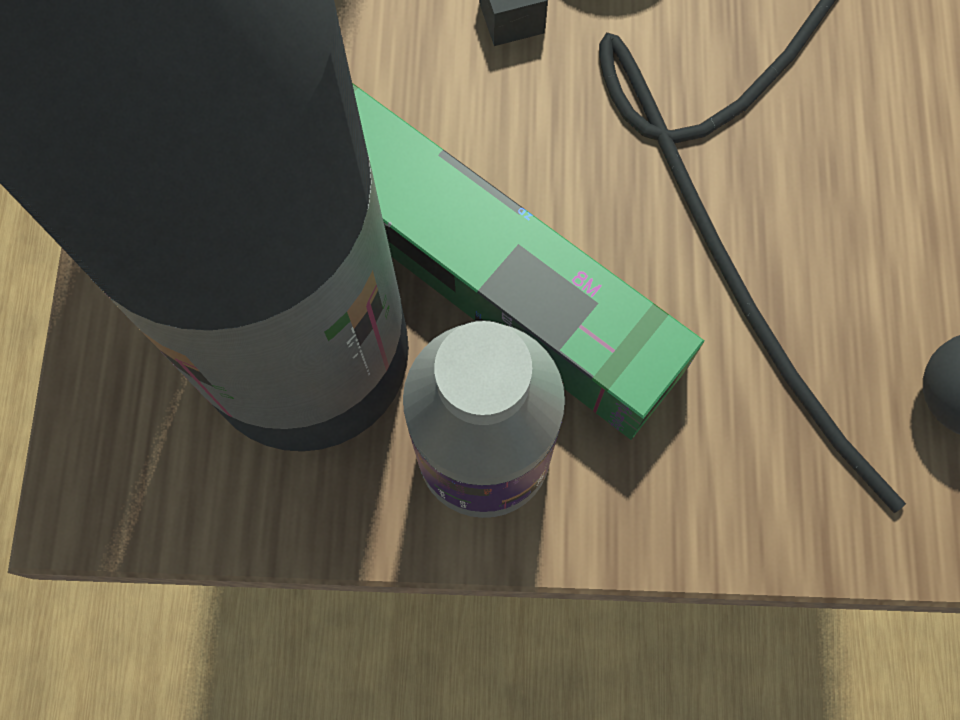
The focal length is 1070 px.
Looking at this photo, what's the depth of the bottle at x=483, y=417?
0.325 metres
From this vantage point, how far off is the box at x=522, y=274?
0.423 metres
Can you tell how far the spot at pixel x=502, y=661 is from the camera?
1.280 metres
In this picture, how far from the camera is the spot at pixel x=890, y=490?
0.429 metres
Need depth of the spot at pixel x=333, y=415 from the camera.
0.402 metres
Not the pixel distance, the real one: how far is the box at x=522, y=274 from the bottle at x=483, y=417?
0.112 metres
